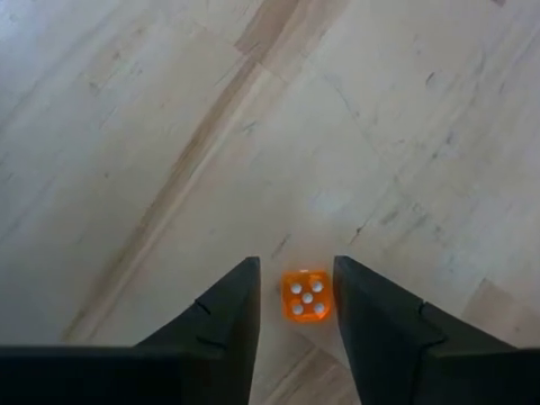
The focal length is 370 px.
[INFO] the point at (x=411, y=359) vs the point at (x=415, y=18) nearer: The point at (x=411, y=359).
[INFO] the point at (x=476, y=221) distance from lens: 4.6 inches.
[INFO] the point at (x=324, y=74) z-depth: 4.7 inches.
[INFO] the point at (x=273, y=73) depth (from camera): 4.7 inches.
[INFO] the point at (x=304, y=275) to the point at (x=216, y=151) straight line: 1.9 inches.
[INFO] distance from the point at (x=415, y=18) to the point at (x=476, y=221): 2.8 inches.
